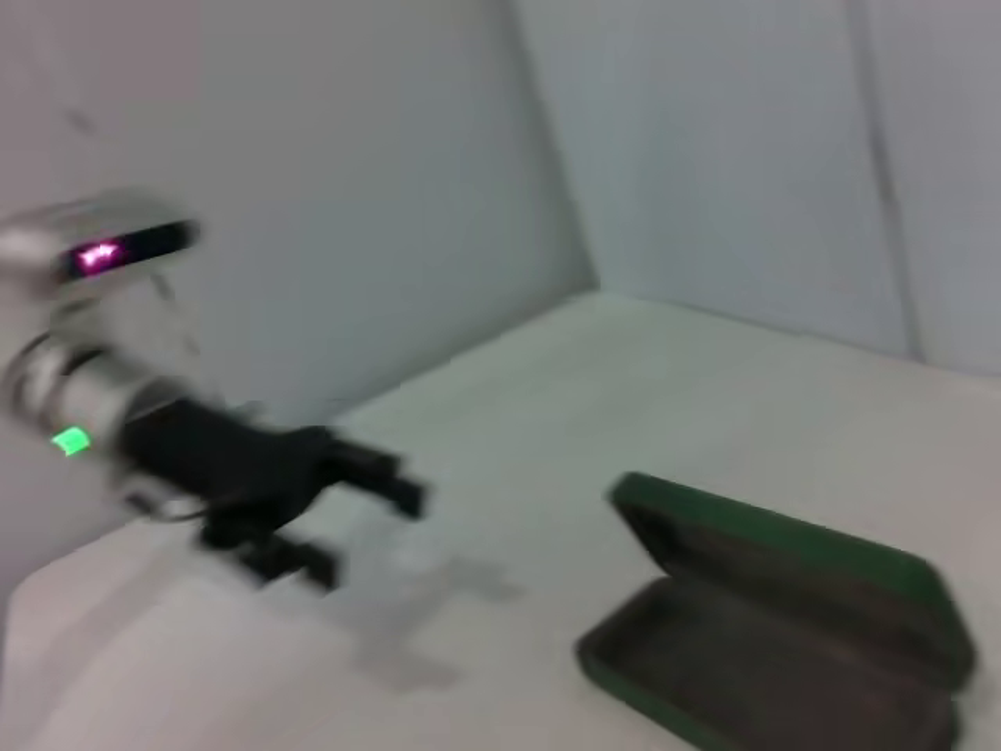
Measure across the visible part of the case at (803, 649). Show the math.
Actual size ~ 15.2 cm
Edges: (631, 600), (954, 692)
Apparent size = sqrt((954 - 631)**2 + (692 - 600)**2) = 336 px
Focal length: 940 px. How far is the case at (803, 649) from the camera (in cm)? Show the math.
Distance from the camera = focal length * actual size / apparent size = 940 * 15.2 / 336 = 42.5 cm
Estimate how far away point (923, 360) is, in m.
0.606
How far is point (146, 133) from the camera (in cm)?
74.1
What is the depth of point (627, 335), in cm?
81.9
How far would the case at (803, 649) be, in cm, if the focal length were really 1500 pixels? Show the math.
Distance from the camera = focal length * actual size / apparent size = 1500 * 15.2 / 336 = 67.9 cm
